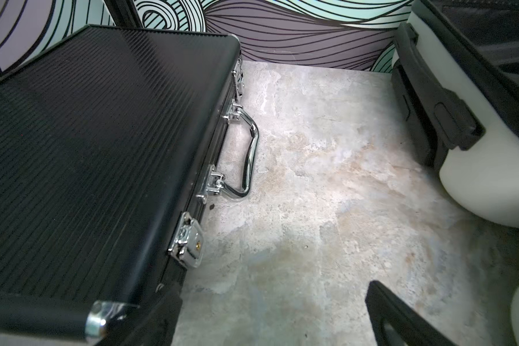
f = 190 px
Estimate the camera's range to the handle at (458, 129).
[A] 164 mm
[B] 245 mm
A

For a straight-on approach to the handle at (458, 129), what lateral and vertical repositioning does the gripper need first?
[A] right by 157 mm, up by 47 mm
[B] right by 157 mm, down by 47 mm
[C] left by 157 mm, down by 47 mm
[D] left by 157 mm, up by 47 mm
A

